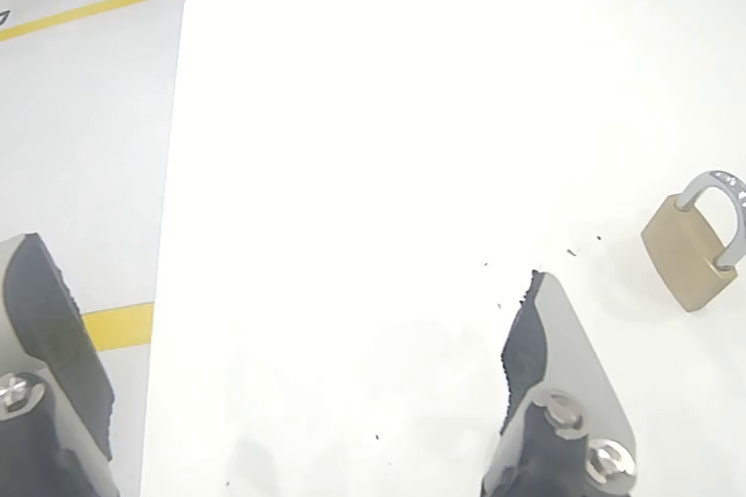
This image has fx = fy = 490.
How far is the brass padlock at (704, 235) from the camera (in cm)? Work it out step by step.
Actual size ≈ 4.5 cm
Edge pixels: (670, 195), (736, 271)
Apparent size = sqrt((736 - 670)^2 + (271 - 195)^2) = 101 px
Distance = focal length * actual size / apparent size = 490 * 4.5 / 101 = 21.8 cm
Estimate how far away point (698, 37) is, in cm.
30.5
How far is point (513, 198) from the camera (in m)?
0.27
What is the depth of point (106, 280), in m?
1.21
